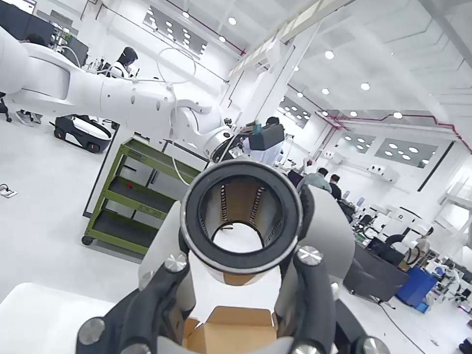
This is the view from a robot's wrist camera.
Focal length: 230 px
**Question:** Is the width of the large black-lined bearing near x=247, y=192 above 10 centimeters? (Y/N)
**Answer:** N

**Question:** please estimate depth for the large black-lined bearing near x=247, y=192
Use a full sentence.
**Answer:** Measured from the camera, the large black-lined bearing near x=247, y=192 is 11.4 centimeters away.

